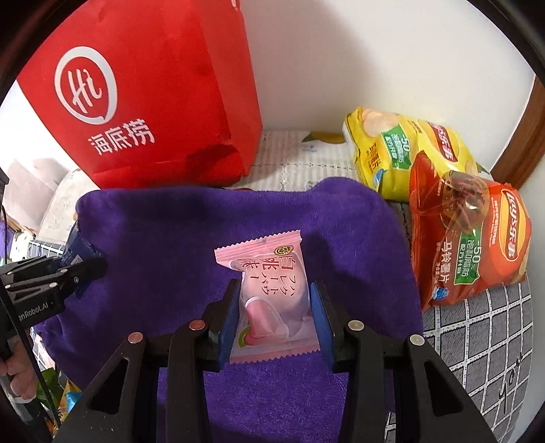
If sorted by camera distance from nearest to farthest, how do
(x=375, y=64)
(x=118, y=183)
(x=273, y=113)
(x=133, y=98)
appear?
(x=133, y=98), (x=375, y=64), (x=118, y=183), (x=273, y=113)

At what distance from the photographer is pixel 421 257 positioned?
122 mm

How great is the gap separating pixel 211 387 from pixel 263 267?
4.05 inches

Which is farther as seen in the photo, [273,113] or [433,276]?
[273,113]

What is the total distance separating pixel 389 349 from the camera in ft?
0.202

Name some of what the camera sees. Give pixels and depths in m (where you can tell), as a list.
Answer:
- orange crisp bag (477, 239)
- yellow crisp bag (402, 150): 0.148 m
- pink snack packet (271, 300): 0.102 m
- table (484, 341)
- white wall (375, 51)

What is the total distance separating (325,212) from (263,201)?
0.047m

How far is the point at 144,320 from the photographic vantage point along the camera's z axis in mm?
142

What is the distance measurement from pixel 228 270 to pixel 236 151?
9.8cm

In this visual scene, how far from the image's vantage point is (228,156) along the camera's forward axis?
0.168 meters

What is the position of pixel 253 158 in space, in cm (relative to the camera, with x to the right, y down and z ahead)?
(-2.4, -8.0, 21.7)

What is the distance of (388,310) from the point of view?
10.9cm

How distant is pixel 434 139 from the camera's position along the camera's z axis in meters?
0.150

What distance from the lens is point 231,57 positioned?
116mm

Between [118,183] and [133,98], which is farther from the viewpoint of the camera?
[118,183]

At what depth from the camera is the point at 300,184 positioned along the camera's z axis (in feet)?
0.674

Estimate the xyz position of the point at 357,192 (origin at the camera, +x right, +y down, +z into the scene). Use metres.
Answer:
(0.060, -0.029, 0.145)

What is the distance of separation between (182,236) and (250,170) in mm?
101
